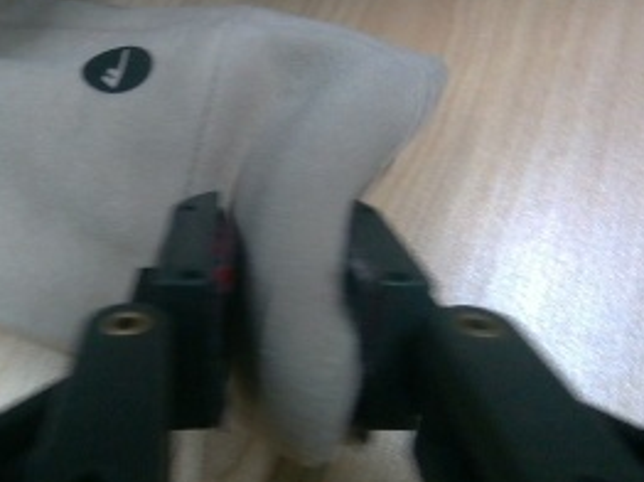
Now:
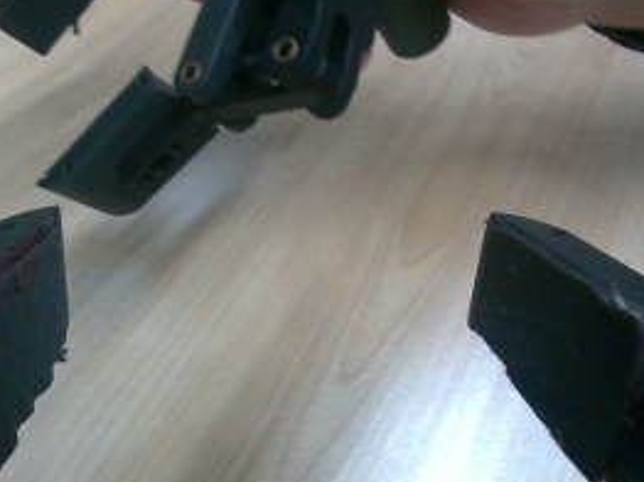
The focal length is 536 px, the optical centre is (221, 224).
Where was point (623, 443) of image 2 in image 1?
on the gripper
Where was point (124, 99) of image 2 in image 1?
moved
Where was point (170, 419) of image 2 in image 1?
out of view
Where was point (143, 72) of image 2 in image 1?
moved
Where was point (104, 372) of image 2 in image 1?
out of view
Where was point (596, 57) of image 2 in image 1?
out of view
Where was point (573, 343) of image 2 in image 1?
on the gripper
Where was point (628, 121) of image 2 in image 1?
out of view
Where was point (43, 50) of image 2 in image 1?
moved
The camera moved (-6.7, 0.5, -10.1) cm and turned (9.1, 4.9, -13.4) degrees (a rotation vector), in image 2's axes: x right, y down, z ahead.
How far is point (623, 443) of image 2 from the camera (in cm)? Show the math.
Same point in image 1: it moves with the camera, so can't triangulate
Depth by eye: about 6.9 cm
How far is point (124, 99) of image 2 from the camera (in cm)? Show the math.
Same point in image 1: it moved, so can't triangulate
Depth by eye: about 12.0 cm
